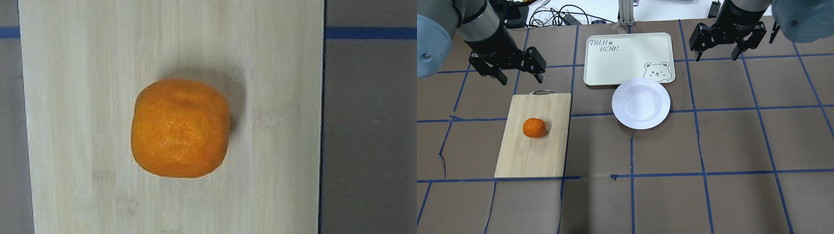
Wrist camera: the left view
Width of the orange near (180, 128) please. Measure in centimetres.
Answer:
About 6.7 centimetres
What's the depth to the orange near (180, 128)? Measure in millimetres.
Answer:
About 350 millimetres
